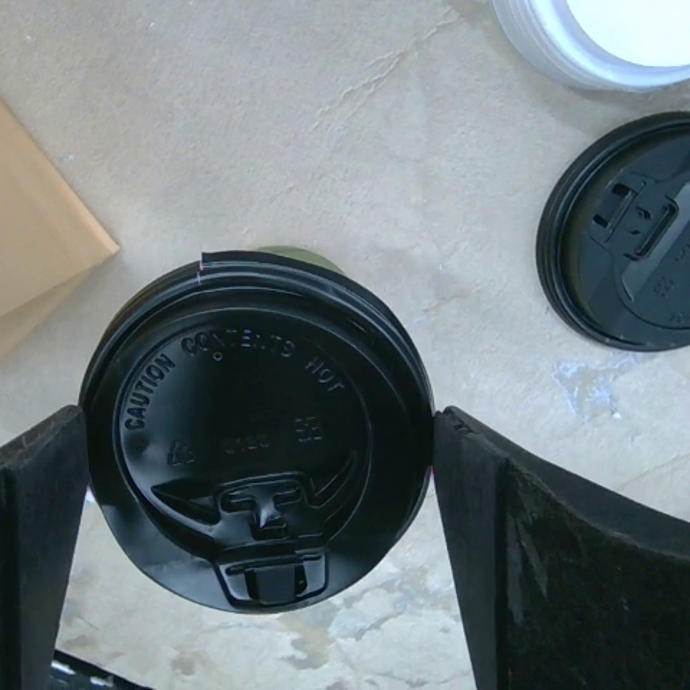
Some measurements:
> How far ahead, along the approach direction, is the loose black lid at <666, 230> from the gripper fingers in centimetres?
~9.3 centimeters
> Is the black-lidded takeout cup at <252, 387> left or right of the gripper, and by how much in centimetres?
left: 0.2 centimeters
> For the loose black lid at <666, 230>, what's the left/right correction for the gripper in centimetres?
right: 14.5 centimeters
